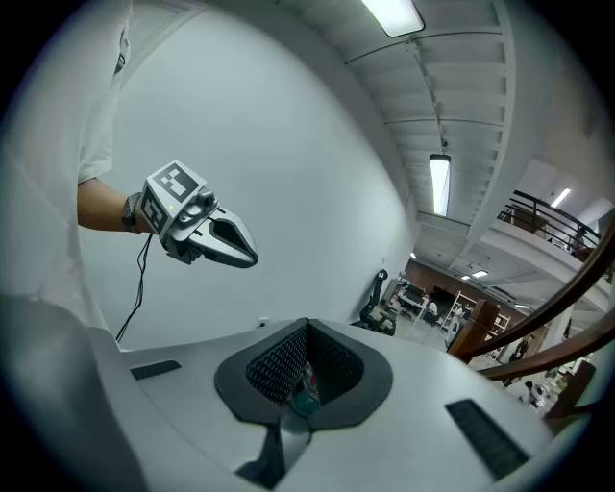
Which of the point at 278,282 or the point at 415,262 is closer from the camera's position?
the point at 278,282

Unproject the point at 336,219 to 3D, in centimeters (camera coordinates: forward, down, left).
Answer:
(115.8, -22.0, -22.6)

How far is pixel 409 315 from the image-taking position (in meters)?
4.823

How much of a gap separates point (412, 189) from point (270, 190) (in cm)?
240.7

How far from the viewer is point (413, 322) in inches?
170.52

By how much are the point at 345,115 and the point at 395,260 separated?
2.516 meters

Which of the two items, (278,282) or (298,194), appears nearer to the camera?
(298,194)

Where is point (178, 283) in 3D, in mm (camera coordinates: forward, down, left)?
(591, 194, 679)

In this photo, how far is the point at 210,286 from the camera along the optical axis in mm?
711

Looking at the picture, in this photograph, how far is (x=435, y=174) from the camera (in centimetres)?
103.5

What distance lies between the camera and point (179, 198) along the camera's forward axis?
0.514ft

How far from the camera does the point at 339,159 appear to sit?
0.966 m

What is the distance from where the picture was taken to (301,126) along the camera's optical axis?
0.716m

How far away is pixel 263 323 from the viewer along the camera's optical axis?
1.040m

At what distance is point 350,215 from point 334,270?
535 millimetres

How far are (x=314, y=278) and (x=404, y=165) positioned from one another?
1.903 meters

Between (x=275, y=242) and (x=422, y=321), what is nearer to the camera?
(x=275, y=242)

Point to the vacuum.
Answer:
(307, 388)
